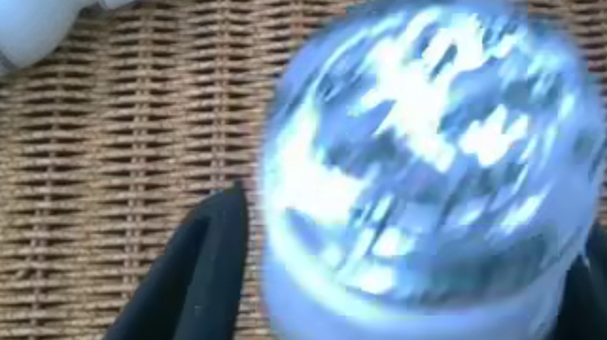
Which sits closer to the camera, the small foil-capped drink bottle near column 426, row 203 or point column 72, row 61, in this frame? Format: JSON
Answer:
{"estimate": "small foil-capped drink bottle near column 426, row 203"}
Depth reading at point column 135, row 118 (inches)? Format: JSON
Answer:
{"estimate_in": 8.9}
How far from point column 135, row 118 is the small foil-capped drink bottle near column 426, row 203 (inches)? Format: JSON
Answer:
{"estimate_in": 6.3}
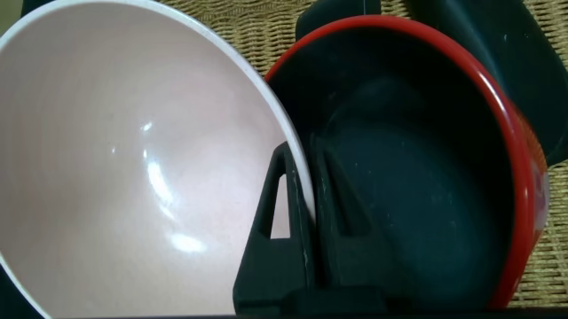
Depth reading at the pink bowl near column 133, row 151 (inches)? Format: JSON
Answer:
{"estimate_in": 6.0}
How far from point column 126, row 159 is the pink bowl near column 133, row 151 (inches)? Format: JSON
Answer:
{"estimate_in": 0.2}
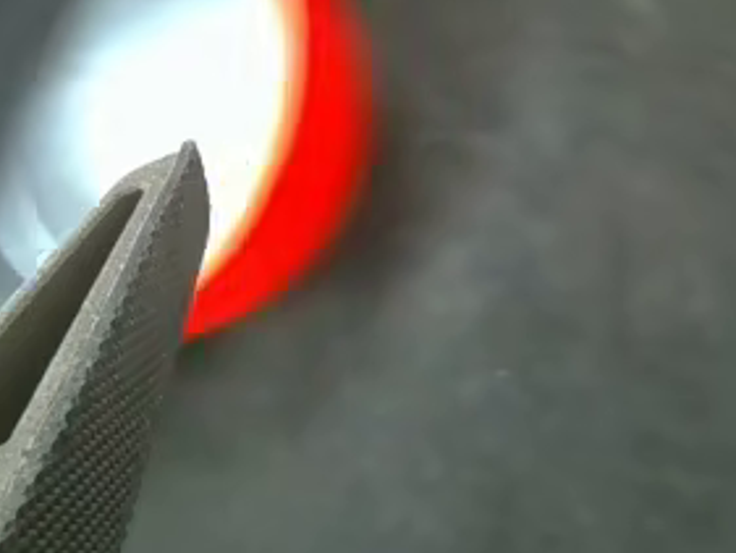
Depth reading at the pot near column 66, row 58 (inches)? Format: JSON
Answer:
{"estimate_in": 11.3}
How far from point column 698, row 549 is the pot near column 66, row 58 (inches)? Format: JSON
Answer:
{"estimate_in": 9.6}
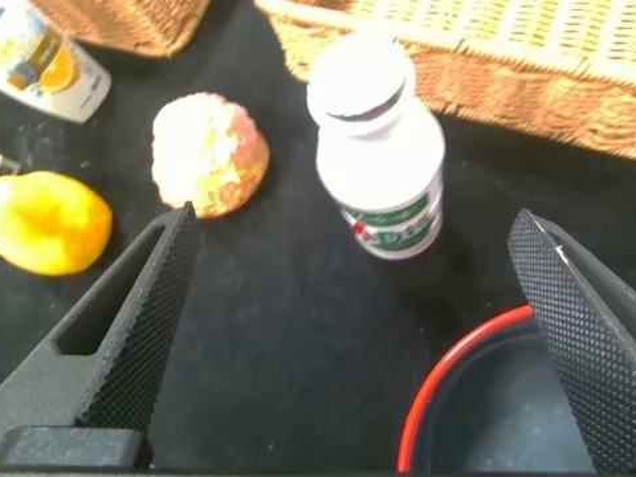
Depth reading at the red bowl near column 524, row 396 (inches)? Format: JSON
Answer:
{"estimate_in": 8.5}
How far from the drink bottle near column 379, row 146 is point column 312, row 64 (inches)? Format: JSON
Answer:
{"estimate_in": 7.0}
